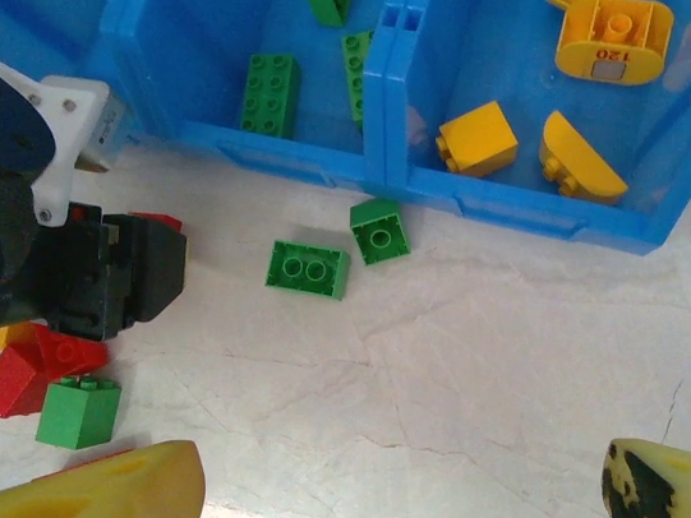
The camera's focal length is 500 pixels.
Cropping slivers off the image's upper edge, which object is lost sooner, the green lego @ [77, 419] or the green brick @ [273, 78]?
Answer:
the green brick
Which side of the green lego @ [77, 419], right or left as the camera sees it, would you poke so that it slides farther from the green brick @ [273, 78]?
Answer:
right
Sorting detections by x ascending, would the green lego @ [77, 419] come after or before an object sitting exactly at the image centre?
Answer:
before
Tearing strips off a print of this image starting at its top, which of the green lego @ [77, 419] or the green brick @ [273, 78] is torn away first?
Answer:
the green brick
